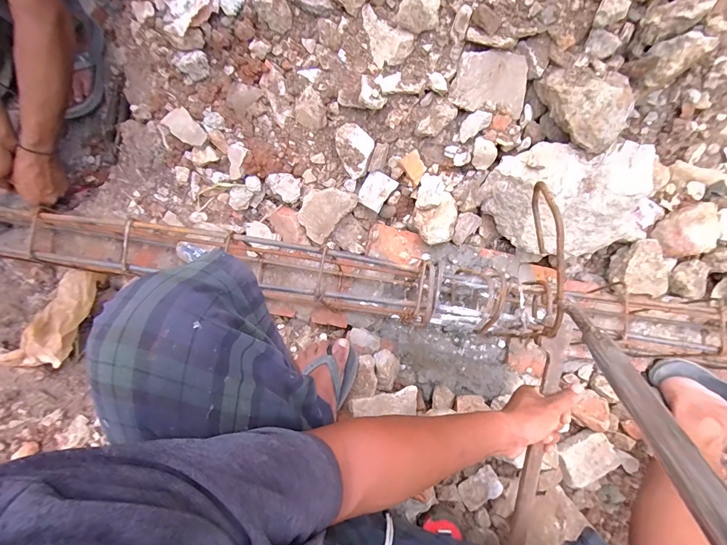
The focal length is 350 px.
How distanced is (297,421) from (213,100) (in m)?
0.622

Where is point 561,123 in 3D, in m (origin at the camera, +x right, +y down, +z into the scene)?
(0.346, -0.261, 0.613)

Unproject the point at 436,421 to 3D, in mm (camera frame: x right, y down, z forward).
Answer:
(88, 178, 420)

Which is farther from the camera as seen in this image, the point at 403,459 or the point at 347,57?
the point at 347,57

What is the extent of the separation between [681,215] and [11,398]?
1.209 meters

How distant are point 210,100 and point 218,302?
54.6cm

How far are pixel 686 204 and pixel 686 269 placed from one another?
0.125 meters

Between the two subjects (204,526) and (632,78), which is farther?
(632,78)

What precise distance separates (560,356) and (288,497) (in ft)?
1.342

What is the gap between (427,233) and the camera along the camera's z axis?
68.9cm

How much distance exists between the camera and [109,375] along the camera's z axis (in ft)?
0.822

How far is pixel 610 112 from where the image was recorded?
22.61 inches

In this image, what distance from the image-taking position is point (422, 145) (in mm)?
704

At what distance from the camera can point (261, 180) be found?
0.725 metres

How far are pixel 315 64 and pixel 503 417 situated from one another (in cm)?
69.5

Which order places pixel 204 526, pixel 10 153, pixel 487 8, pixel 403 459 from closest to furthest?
pixel 204 526, pixel 403 459, pixel 487 8, pixel 10 153

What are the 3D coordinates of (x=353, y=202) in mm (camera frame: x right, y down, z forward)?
(-20, -138, 694)

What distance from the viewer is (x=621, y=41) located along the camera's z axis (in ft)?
1.888

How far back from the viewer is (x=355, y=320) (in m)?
0.718

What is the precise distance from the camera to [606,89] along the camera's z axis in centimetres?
57.0

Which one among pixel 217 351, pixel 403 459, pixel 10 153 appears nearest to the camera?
pixel 217 351

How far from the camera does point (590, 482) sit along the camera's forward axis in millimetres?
637

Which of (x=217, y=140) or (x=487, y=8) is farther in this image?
(x=217, y=140)
